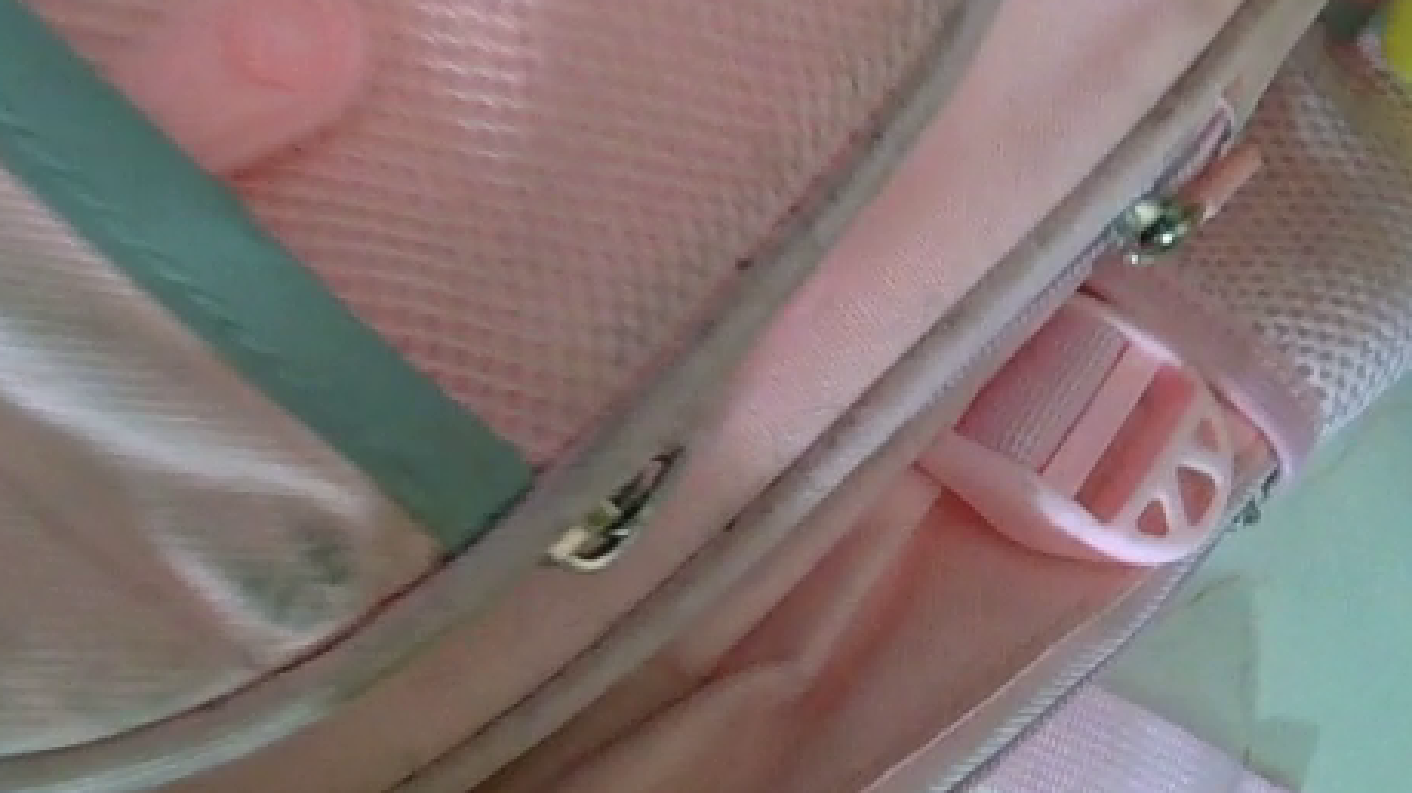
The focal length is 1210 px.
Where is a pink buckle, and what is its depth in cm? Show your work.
Pixel: (1096, 447)
Edge pixels: (1004, 373), (1199, 546)
Size in pixels = sqrt((1199 - 1004)^2 + (546 - 373)^2) = 261 px
Physical size: about 3.2 cm
Distance = focal length * physical size / size in pixels = 1210 * 3.2 / 261 = 14.8 cm
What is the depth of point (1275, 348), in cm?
15.8
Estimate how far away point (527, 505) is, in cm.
10.3
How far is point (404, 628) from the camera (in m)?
0.10
